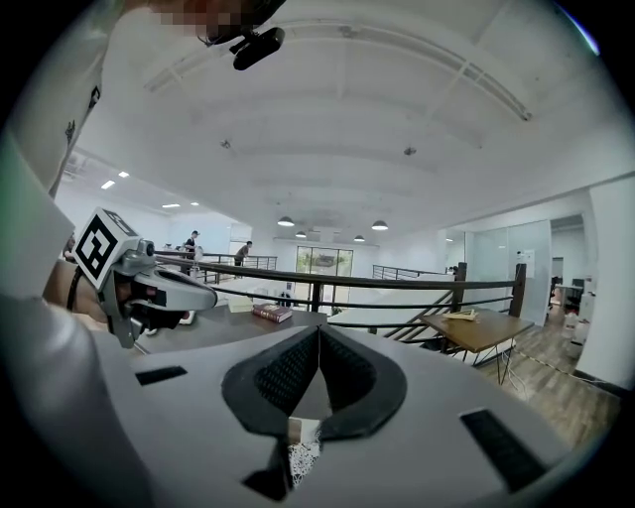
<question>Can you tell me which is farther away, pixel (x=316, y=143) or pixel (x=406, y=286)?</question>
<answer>pixel (x=316, y=143)</answer>
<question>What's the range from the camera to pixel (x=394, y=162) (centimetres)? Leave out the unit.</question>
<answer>319</answer>
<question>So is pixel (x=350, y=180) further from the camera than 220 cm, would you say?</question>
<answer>Yes.</answer>
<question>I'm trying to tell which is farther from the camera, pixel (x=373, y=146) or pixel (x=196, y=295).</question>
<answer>pixel (x=373, y=146)</answer>
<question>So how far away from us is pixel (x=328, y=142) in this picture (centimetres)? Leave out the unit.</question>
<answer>287</answer>
